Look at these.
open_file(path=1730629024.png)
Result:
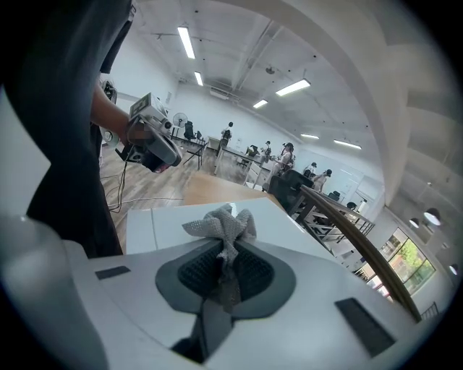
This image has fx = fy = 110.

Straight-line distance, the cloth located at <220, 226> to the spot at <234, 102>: 610 cm.
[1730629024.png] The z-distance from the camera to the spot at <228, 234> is 10 cm.
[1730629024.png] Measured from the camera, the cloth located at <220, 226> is 10 cm away.
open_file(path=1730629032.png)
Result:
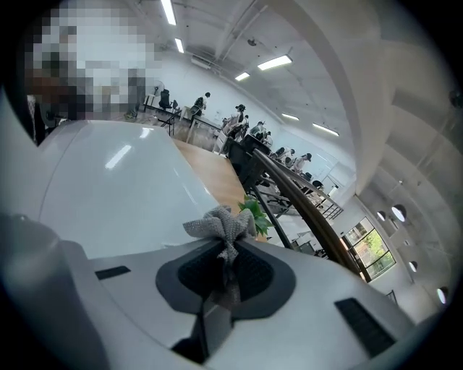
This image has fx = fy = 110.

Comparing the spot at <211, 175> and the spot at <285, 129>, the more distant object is the spot at <285, 129>.
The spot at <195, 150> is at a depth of 92 cm.
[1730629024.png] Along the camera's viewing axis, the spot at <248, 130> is 531 cm out.
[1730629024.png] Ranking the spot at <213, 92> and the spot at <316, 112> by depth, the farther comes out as the spot at <213, 92>.
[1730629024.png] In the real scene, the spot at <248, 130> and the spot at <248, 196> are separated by 535 cm, point to point.
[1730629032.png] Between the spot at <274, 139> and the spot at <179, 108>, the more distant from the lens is the spot at <274, 139>.
